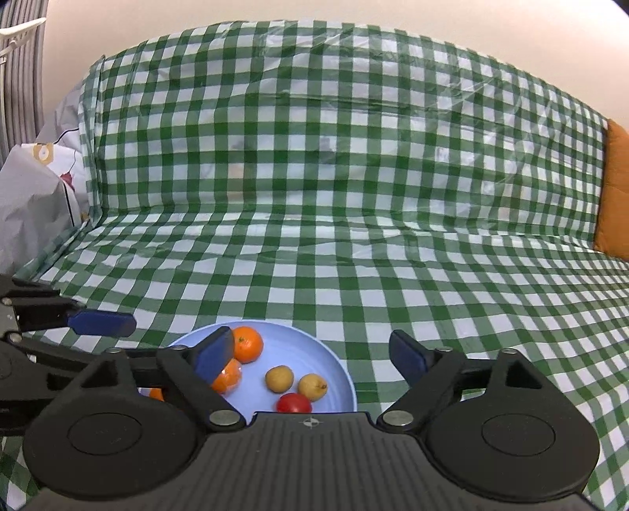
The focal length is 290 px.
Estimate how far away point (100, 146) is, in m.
0.511
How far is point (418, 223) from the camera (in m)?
0.591
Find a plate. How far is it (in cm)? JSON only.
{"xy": [338, 366], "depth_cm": 27.0}
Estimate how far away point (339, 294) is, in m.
0.397
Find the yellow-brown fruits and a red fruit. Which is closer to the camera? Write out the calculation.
Yellow-brown fruits: pixel (279, 378), depth ≈ 25.8 cm
Red fruit: pixel (294, 403), depth ≈ 23.0 cm
Comparison: 23.0 < 25.8
Closer to the camera: red fruit
